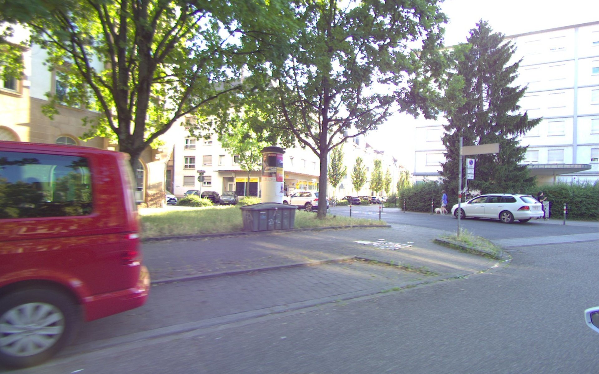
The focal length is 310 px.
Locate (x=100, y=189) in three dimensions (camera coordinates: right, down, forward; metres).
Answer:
(-1.95, 0.00, 2.98)

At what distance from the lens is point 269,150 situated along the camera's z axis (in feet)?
63.1

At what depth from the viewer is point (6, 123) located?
14861 mm

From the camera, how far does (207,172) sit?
140 feet

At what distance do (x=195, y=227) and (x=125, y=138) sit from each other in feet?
11.0

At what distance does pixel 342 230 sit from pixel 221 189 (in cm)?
3345

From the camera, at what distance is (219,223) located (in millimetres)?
9838

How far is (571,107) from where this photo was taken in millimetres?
32250

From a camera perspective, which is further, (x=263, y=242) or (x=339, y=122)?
(x=339, y=122)

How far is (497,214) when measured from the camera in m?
16.1

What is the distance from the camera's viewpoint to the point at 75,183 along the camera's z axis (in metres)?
2.76

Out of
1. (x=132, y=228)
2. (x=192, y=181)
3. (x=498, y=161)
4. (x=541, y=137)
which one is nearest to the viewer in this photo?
(x=132, y=228)

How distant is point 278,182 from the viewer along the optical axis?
19370 mm

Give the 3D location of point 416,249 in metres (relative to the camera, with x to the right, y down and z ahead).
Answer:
(2.91, 1.46, 7.77)

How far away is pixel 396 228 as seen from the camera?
1153 centimetres

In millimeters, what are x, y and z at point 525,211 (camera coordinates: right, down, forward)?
(10978, 1059, 15058)

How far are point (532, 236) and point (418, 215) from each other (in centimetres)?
789

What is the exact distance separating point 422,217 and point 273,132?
32.2 ft

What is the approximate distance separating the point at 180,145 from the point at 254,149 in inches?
659

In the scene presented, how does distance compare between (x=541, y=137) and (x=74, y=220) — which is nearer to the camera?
(x=74, y=220)

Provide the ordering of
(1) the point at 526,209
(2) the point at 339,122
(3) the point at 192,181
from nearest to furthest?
1. (2) the point at 339,122
2. (1) the point at 526,209
3. (3) the point at 192,181

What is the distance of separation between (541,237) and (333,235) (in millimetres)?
7613

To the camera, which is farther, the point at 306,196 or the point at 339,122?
the point at 306,196
